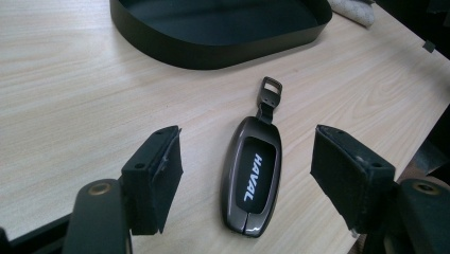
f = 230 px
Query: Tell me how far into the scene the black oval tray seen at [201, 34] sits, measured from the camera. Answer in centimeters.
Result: Roughly 24.2 centimeters.
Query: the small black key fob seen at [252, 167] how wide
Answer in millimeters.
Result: Something like 39 millimeters.
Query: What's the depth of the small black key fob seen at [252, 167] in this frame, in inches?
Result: Around 6.3 inches.
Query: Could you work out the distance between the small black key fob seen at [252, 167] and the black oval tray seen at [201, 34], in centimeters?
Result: It comes to 15.6 centimeters.
